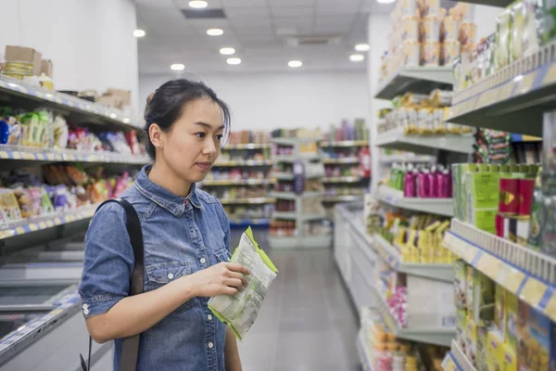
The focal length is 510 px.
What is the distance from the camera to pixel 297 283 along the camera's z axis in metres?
6.73

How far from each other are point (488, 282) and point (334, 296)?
15.0 feet

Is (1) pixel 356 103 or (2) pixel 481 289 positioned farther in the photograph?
(1) pixel 356 103

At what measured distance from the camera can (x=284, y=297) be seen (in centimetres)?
604

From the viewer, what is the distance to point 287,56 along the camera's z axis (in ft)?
36.9

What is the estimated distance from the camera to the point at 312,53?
35.9 feet

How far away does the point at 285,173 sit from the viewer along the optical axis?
32.5ft

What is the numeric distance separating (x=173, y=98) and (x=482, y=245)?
0.99 metres

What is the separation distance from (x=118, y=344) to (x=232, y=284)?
40 cm

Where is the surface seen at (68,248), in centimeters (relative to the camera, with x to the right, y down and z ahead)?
(-144, 43, 353)

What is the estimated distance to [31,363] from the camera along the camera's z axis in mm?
1993

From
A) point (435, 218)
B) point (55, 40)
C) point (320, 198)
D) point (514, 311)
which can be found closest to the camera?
point (514, 311)

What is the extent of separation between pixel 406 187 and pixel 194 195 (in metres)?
1.81

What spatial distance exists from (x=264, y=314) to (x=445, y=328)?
2709 millimetres

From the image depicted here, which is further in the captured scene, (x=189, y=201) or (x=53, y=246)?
(x=53, y=246)

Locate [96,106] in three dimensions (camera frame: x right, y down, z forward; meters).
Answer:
(-1.37, -0.60, 3.89)

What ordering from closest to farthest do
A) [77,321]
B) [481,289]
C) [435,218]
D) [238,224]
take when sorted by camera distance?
1. [481,289]
2. [77,321]
3. [435,218]
4. [238,224]

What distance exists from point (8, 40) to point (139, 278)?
303 cm

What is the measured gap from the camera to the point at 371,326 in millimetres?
3615

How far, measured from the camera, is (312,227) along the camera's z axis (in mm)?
9797

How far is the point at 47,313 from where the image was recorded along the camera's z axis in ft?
7.63

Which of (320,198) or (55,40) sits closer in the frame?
(55,40)

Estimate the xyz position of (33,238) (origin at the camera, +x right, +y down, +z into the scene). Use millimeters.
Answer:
(-1754, 383, 3691)
